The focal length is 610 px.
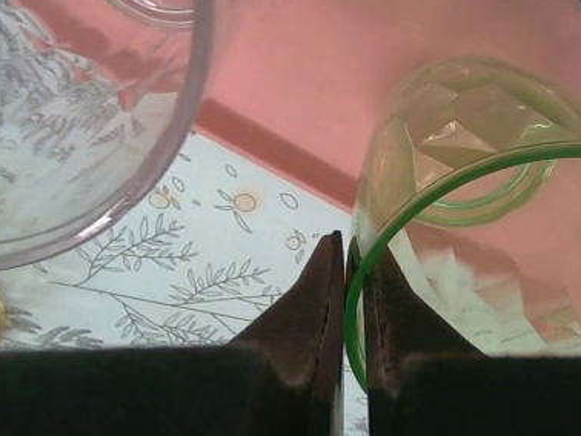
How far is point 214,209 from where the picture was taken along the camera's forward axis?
0.817 feet

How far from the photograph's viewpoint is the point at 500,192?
219 mm

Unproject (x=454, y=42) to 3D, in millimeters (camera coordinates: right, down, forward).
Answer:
(58, -63, 206)

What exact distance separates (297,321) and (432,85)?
0.454 ft

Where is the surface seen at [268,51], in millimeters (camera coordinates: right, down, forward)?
(-8, -59, 213)

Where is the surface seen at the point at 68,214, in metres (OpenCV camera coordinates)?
(-0.088, -0.002, 0.255)

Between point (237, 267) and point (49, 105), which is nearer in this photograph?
point (49, 105)

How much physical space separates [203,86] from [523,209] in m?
0.127

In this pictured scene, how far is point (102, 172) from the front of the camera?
24.5 cm

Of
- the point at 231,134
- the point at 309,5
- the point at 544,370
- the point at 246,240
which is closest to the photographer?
the point at 544,370

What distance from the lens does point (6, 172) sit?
0.249 m

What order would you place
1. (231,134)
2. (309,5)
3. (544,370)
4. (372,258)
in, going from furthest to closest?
(231,134) > (309,5) > (372,258) > (544,370)

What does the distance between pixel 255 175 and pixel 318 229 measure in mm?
34

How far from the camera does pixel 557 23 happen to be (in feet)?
0.654

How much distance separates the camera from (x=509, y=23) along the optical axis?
20.1 cm

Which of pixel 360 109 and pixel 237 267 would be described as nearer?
pixel 360 109

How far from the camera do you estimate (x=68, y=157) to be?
0.243 meters

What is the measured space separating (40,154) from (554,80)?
19.6cm

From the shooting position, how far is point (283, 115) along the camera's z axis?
224 mm

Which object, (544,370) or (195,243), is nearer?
(544,370)

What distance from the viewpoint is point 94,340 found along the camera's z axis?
0.933 feet

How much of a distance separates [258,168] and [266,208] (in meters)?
0.018

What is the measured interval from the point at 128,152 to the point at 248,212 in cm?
5.1
